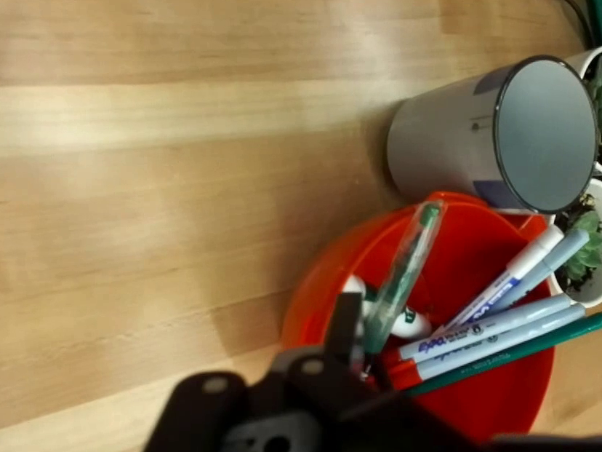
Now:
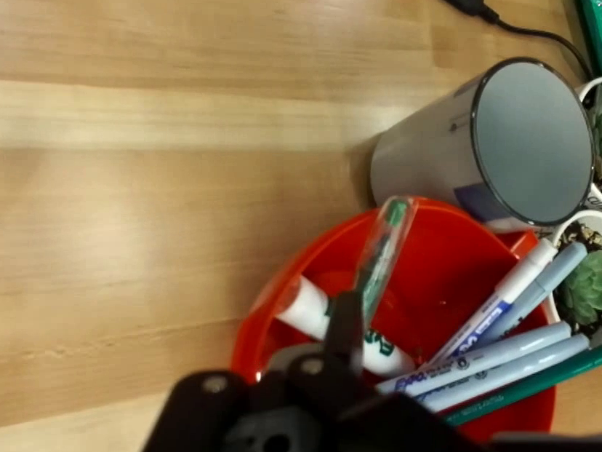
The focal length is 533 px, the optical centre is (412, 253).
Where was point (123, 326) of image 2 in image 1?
[178, 308]
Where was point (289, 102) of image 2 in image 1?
[309, 84]
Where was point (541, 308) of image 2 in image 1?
[545, 283]
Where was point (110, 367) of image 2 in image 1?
[170, 345]
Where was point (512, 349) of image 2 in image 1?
[520, 317]
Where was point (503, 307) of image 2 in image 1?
[513, 282]
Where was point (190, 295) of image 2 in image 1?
[232, 276]
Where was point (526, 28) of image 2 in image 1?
out of view
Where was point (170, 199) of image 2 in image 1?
[208, 189]
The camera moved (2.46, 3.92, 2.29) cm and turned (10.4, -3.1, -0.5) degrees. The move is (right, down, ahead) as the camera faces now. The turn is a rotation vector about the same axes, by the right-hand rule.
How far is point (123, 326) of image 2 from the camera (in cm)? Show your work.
Match in image 1: (178, 308)
Lens distortion: small
Corrected for the turn = (178, 308) rotated by (-10.4, 3.1, 0.5) degrees = (203, 404)
Shift in x = 203 - 123 = 80 px
Pixels from centre = 203 - 412 = -209 px
Depth = (focal length · move right - pixels from centre · move ahead) / shift = (533 · 2.46 - (-209) · 2.29) / 80 = (1311.18 - (-478.61)) / 80 = 1789.79 / 80 = 22.4 cm
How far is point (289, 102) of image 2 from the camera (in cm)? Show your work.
Match in image 1: (309, 84)
Lens distortion: small
Corrected for the turn = (309, 84) rotated by (-10.4, 3.1, 0.5) degrees = (343, 186)
Shift in y = 186 - 102 = 84 px
Pixels from centre = 186 - 253 = -67 px
Depth = (focal length · move down - pixels from centre · move ahead) / shift = (533 · 3.92 - (-67) · 2.29) / 84 = (2089.36 - (-153.43)) / 84 = 2242.79 / 84 = 26.7 cm
